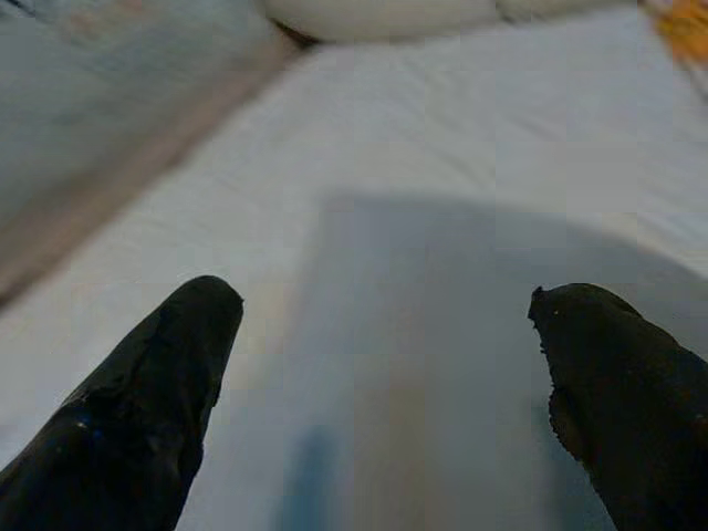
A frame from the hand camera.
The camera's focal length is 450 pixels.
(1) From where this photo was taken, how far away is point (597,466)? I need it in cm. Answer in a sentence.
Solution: Point (597,466) is at a depth of 7.7 cm.
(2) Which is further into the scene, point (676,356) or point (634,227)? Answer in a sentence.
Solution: For point (676,356) versus point (634,227), the deeper object is point (634,227).
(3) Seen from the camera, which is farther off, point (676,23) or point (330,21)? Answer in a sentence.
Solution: Comparing point (676,23) with point (330,21), the object at greater depth is point (330,21).
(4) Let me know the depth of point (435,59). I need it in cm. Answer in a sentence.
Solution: The distance from the camera to point (435,59) comes out to 85.1 cm.
